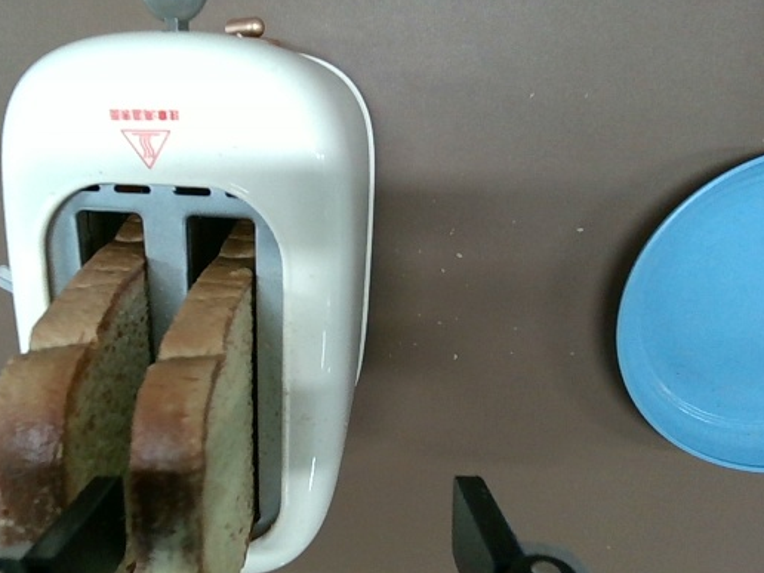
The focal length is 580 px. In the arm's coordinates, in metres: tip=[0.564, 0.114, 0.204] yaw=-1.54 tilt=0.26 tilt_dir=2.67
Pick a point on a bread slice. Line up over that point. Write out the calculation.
Bread slice: at (62, 400)
Spot straight below the gripper: (316, 393)
Offset right in the image: about -0.059 m
Offset up in the image: about 0.031 m
Image right, in the arm's axes = (cos(yaw), sin(yaw)) = (cos(-1.54), sin(-1.54)) = (0.031, -1.000)
Image up, in the arm's axes = (-sin(yaw), cos(yaw)) = (1.000, 0.031)
Move = offset right * image right + offset up * image up = -0.059 * (0.031, -1.000) + 0.031 * (1.000, 0.031) = (0.029, 0.060) m
Goal = tip + move = (0.564, 0.114) + (0.029, 0.060) = (0.593, 0.174) m
Length of the move = sqrt(0.029^2 + 0.060^2) = 0.067 m
Lined up already (within 0.02 m)? 0.067 >= 0.02, so no
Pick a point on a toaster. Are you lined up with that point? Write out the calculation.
Toaster: at (194, 132)
Spot straight below the gripper: (316, 393)
Offset right in the image: about -0.038 m
Offset up in the image: about 0.096 m
Image right, in the arm's axes = (cos(yaw), sin(yaw)) = (cos(-1.54), sin(-1.54)) = (0.031, -1.000)
Image up, in the arm's axes = (-sin(yaw), cos(yaw)) = (1.000, 0.031)
Move = offset right * image right + offset up * image up = -0.038 * (0.031, -1.000) + 0.096 * (1.000, 0.031) = (0.095, 0.041) m
Goal = tip + move = (0.564, 0.114) + (0.095, 0.041) = (0.659, 0.155) m
Length of the move = sqrt(0.095^2 + 0.041^2) = 0.103 m
Lined up (within 0.02 m)? 0.103 >= 0.02, so no
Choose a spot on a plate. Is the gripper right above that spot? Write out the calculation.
Plate: at (708, 302)
Spot straight below the gripper: (316, 393)
Offset right in the image: about 0.216 m
Offset up in the image: about -0.018 m (measured parallel to the ground, though from here the point appears above the landing spot)
Image right, in the arm's axes = (cos(yaw), sin(yaw)) = (cos(-1.54), sin(-1.54)) = (0.031, -1.000)
Image up, in the arm's axes = (-sin(yaw), cos(yaw)) = (1.000, 0.031)
Move = offset right * image right + offset up * image up = 0.216 * (0.031, -1.000) + (-0.018) * (1.000, 0.031) = (-0.011, -0.217) m
Goal = tip + move = (0.564, 0.114) + (-0.011, -0.217) = (0.553, -0.103) m
Length of the move = sqrt((-0.011)^2 + (-0.217)^2) = 0.217 m
Lined up (within 0.02 m)? 0.217 >= 0.02, so no
